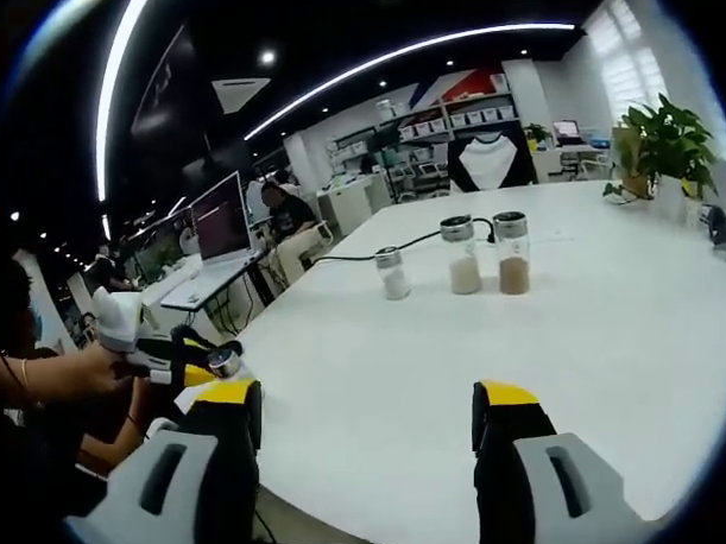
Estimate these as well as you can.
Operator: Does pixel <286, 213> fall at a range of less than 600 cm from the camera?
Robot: Yep
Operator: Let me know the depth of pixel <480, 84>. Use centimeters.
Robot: 346.9 cm
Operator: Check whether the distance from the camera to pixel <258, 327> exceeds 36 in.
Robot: Nope
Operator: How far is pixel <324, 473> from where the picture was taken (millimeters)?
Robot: 196 mm
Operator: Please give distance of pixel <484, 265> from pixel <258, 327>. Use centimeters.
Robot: 51.3 cm
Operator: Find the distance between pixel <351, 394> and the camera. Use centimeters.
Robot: 29.2 cm
